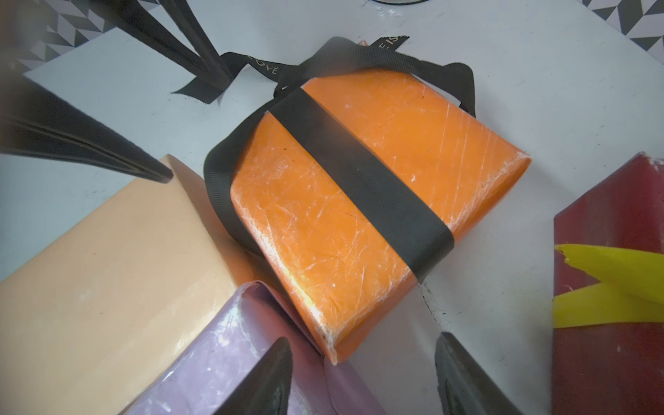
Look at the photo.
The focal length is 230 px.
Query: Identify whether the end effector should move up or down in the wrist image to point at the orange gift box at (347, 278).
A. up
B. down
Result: A
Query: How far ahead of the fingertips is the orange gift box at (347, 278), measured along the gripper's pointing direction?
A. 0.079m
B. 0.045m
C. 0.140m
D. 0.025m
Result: D
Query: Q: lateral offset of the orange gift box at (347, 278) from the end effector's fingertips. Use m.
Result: right 0.002m
